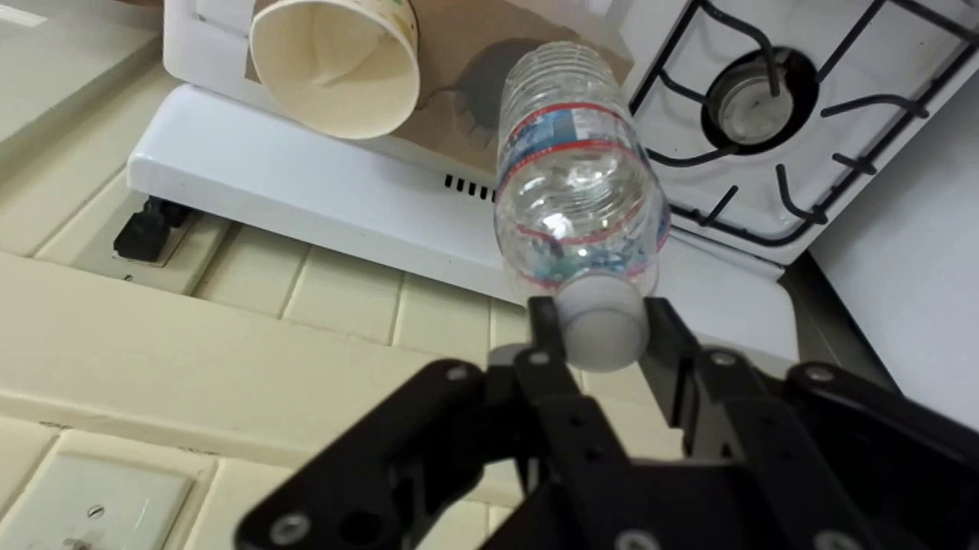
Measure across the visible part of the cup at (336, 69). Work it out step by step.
True size ≈ 8.6 cm
Opposite edges: (255, 69), (418, 69)
Size in the image = 418 - 255 = 163 px
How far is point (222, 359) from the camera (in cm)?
35.9
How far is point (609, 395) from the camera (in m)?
0.483
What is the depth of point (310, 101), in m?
0.328
